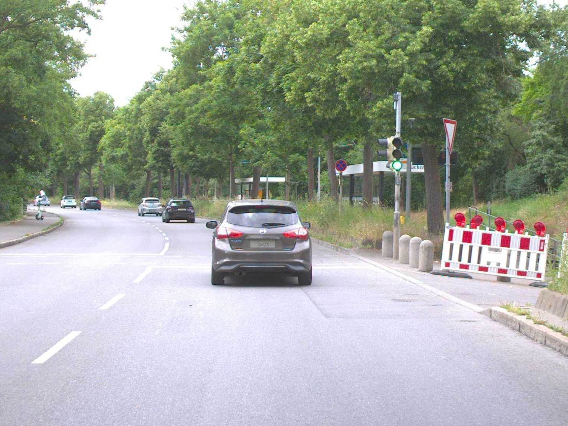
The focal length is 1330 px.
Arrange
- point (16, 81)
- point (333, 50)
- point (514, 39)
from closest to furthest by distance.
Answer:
point (514, 39) → point (333, 50) → point (16, 81)

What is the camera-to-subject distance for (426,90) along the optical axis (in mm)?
33769

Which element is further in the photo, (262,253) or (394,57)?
(394,57)

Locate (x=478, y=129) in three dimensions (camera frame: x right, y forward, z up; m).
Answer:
(5.11, 34.71, 2.17)

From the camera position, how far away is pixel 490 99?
3469 cm

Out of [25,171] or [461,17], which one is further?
[25,171]

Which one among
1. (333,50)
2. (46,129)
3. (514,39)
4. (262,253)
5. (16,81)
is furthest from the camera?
(46,129)

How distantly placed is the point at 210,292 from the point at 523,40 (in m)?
19.9

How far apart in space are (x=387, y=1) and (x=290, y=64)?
8.61 meters

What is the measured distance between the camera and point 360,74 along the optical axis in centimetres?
3425

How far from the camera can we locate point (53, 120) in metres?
63.1

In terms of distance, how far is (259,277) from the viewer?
73.6 feet

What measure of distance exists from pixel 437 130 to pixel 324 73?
3353 millimetres

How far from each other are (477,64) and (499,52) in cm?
102

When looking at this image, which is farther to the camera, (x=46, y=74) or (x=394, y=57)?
(x=46, y=74)

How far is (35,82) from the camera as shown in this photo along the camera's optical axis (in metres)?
61.0

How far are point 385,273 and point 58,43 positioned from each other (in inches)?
1507

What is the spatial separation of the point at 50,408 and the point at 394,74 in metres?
27.5

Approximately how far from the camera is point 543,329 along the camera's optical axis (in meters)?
14.4

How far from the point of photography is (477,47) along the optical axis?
114 ft

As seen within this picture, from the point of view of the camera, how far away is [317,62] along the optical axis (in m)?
35.6

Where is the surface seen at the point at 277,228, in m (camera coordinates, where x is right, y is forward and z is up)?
(-0.10, 22.23, -0.26)

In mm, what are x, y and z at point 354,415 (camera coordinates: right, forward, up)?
(504, 9446, -1437)
